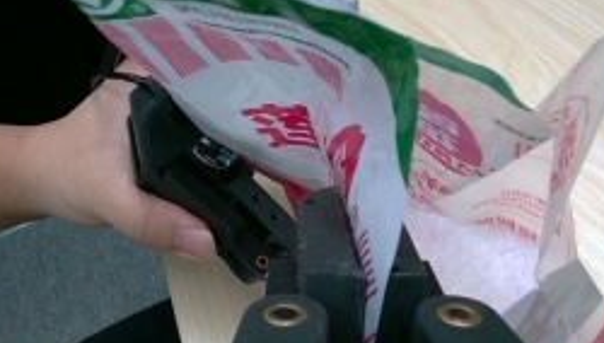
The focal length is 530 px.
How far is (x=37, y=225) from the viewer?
51.34 inches

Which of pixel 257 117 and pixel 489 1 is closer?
pixel 257 117

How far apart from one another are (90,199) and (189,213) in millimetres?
55

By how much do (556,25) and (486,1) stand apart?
0.06 metres

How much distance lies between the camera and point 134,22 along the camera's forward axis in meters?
0.12

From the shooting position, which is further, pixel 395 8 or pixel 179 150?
pixel 395 8

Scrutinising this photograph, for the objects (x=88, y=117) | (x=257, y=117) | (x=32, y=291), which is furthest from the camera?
(x=32, y=291)

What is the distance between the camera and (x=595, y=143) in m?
0.28

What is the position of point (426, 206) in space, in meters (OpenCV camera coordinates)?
(0.037, 0.011, 0.156)

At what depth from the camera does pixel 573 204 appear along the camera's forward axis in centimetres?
25.5

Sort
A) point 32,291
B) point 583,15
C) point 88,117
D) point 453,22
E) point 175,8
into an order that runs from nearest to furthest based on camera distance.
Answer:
1. point 175,8
2. point 88,117
3. point 583,15
4. point 453,22
5. point 32,291

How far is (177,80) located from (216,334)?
0.17 m

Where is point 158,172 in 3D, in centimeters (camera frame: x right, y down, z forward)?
(-5.3, 0.1, 19.2)

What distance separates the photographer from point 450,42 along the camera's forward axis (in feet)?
1.18

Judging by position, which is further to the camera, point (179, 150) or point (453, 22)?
point (453, 22)

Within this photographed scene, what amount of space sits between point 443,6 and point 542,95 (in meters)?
0.12

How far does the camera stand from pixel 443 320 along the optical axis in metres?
0.07

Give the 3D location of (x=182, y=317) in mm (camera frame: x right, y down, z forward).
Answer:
(-63, 77, 273)

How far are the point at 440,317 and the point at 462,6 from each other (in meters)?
0.35

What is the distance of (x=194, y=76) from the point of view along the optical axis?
0.427 feet

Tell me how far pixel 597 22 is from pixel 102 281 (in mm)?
1069

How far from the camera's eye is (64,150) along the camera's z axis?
0.24 m

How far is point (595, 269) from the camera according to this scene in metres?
0.23
